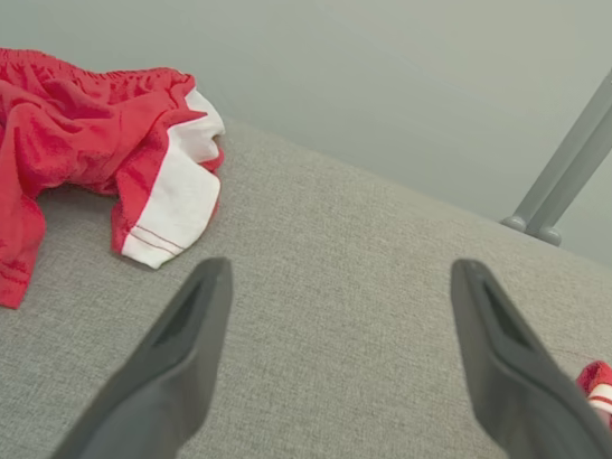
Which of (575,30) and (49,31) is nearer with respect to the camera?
(575,30)

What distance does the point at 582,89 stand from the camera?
0.714 meters

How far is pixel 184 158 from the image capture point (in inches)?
12.34

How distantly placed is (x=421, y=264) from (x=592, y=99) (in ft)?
1.627

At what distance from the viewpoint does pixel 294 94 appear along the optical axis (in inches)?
30.27

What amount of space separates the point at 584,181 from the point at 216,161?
2.052ft

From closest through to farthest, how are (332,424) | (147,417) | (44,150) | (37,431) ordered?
(147,417) < (37,431) < (332,424) < (44,150)

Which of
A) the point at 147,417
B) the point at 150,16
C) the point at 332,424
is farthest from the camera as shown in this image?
the point at 150,16

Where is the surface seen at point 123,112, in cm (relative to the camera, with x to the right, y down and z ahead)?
(-9.9, -6.4, 30.3)

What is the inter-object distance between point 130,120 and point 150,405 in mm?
254

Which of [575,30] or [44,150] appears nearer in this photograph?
[44,150]

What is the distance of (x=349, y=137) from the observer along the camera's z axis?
0.794 m

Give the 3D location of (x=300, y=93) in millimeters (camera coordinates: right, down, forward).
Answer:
(-8, -190, 768)

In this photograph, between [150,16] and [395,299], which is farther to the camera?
[150,16]

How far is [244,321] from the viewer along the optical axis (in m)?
0.283

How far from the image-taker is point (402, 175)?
2.661 feet

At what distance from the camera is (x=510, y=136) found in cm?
76.0

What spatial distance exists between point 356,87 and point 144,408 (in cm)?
71.9

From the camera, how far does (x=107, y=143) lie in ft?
0.934

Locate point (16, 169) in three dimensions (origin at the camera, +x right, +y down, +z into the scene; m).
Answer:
(-0.136, -0.028, 0.261)

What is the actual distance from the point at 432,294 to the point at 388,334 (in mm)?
58

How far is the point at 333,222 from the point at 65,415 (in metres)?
0.219

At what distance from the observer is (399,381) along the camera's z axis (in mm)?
285
